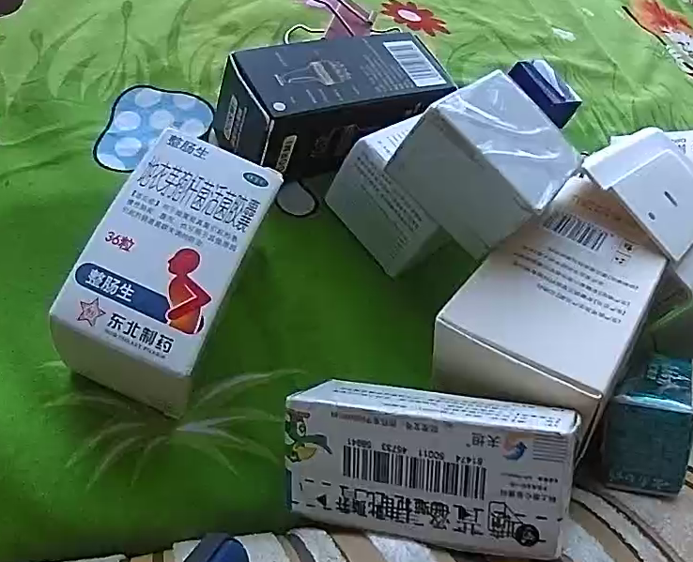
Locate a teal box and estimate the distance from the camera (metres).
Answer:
[651,422], 0.152 metres

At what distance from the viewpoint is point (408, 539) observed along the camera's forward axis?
0.441 ft

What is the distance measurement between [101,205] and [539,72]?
0.18m

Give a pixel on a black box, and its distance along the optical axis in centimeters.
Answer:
[320,107], 19.0 centimeters

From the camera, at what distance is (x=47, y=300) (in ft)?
0.56

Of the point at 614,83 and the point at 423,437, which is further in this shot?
the point at 614,83

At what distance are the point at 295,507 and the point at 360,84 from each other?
14.3cm

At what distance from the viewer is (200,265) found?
0.15 meters

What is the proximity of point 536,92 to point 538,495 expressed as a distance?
0.17 metres

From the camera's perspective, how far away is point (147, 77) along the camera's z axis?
230 mm

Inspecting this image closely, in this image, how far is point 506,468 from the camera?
124 millimetres

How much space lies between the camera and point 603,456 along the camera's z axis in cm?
16.6

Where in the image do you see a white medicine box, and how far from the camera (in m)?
(161, 276), 0.144 m

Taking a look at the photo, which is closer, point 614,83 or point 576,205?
point 576,205

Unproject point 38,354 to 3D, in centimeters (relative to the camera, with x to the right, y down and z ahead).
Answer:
(-9.7, 1.8, 16.2)

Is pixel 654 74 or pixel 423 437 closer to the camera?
pixel 423 437

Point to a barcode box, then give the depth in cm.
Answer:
(433, 469), 13.2 cm

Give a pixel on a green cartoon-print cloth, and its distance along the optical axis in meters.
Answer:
(29, 436), 0.147 meters

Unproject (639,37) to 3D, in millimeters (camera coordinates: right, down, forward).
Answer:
(238, -223, 428)

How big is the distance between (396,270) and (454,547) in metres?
0.10

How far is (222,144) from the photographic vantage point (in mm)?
218

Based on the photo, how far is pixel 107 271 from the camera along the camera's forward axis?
14.0 centimetres
